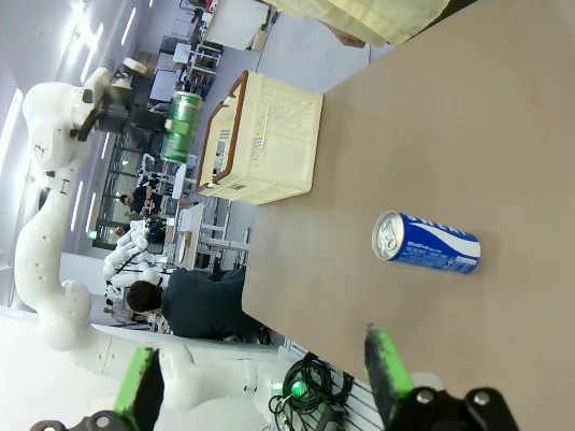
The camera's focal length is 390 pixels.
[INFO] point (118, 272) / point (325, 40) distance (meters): 2.57
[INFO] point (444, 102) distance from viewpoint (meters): 0.53
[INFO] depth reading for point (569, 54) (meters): 0.34
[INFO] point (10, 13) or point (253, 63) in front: point (10, 13)
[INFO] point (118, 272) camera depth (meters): 2.95
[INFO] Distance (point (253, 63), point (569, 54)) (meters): 5.07
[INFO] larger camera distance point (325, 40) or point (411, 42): point (325, 40)
